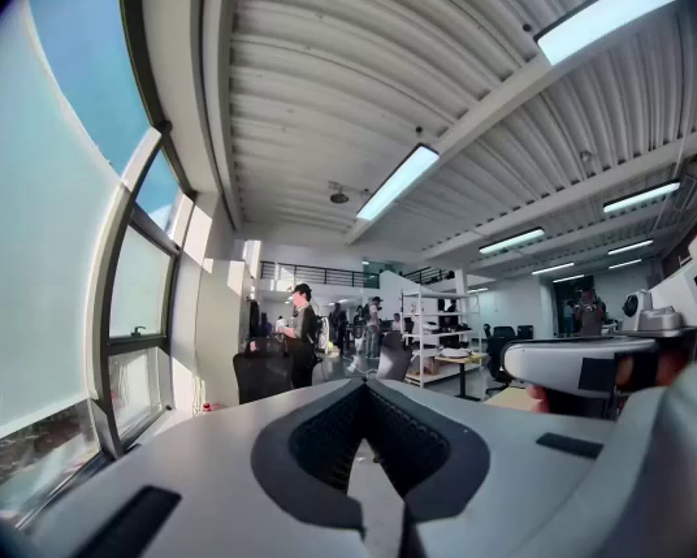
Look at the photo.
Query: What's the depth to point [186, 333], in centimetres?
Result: Its depth is about 149.3cm.
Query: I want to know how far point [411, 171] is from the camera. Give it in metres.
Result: Depth: 1.450m.
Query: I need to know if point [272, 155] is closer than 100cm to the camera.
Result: No
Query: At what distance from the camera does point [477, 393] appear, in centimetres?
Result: Around 264.0cm.
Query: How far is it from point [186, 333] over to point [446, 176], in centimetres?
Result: ~306.2cm
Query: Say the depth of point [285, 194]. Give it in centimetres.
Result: It's roughly 234.7cm from the lens.
